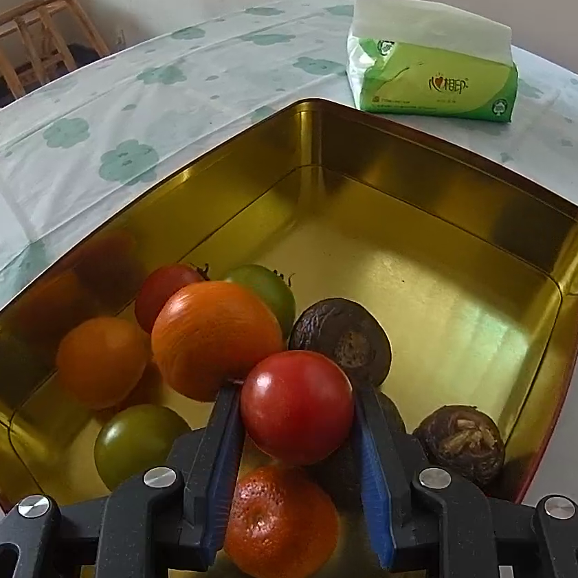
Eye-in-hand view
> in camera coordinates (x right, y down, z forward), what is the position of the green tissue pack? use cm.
(10.7, -17.2, 27.3)
